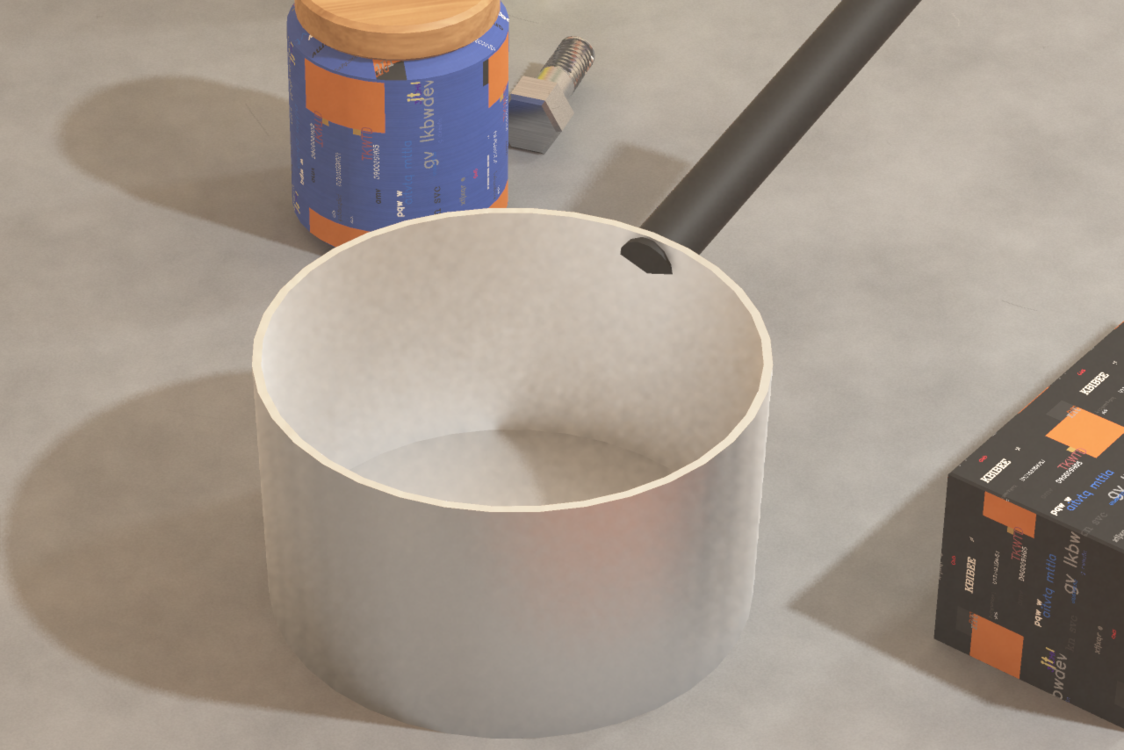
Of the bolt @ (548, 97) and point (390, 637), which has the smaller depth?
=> Point (390, 637).
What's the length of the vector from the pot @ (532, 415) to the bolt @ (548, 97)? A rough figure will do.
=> 0.2 m.
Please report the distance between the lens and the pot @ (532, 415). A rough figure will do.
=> 1.4 m.
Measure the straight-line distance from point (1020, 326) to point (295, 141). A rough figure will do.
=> 0.3 m.
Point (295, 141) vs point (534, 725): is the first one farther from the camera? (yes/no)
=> Yes.
